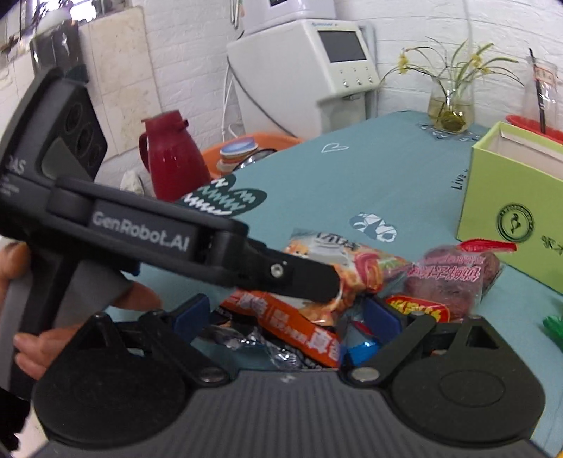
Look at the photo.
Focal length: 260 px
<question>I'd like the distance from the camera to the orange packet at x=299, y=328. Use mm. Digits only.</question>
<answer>118</answer>
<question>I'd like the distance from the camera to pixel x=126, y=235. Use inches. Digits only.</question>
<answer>2.6</answer>
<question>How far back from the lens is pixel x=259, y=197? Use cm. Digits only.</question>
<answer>32.4</answer>
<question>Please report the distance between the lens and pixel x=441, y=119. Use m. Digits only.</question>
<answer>0.457</answer>
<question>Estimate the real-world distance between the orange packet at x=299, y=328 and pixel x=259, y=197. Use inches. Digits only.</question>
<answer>9.0</answer>
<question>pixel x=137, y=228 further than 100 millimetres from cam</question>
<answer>No</answer>
